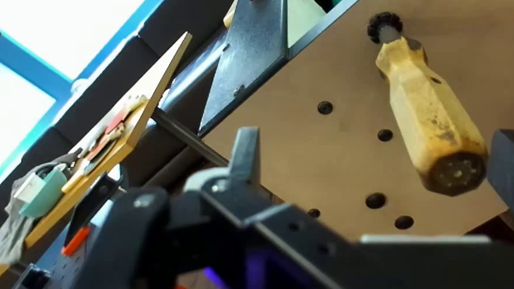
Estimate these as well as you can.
The depth of the metal rod at (x=177, y=129) is 177 centimeters.
To grasp the yellow wooden handle at (x=443, y=141), the gripper must open about 3 centimeters.
The photo places the yellow wooden handle at (x=443, y=141) at a depth of 20 centimeters.
